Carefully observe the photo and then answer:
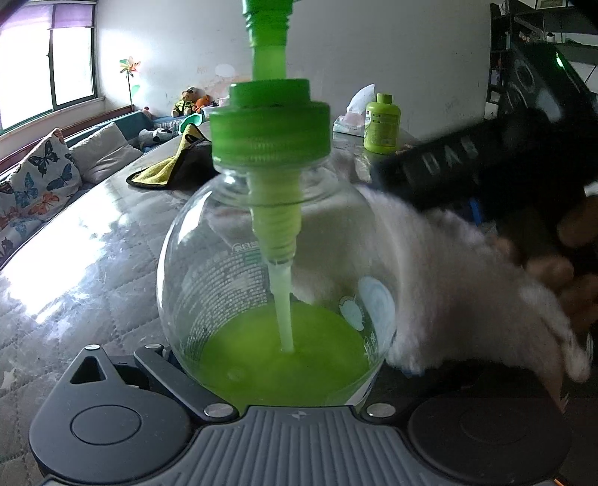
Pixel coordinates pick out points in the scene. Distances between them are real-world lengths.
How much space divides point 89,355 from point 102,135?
7.497 feet

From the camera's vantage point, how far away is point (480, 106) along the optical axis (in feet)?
6.388

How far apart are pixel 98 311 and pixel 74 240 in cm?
15.9

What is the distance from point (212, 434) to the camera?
0.051 meters

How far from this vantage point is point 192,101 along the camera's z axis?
2.210 metres

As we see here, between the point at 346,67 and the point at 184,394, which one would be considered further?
the point at 346,67

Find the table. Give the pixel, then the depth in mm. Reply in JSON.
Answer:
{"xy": [75, 269], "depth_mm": 210}

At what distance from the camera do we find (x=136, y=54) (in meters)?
1.874

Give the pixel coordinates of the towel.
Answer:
(449, 284)

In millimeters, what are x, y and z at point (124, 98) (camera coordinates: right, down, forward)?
(-1910, -1783, 2178)

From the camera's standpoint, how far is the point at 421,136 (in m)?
2.272

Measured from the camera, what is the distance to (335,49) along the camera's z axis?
6.176 ft

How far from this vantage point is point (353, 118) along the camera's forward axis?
1.975ft

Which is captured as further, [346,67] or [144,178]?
[346,67]

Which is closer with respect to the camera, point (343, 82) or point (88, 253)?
point (88, 253)

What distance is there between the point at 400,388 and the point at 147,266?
0.213 metres

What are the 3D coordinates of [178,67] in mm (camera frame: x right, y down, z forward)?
(-1194, -1911, 2020)

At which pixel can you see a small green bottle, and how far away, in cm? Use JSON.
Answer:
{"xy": [382, 125], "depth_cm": 45.8}

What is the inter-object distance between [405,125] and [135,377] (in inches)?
107.25

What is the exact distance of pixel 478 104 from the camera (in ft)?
6.355

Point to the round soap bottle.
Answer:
[277,284]
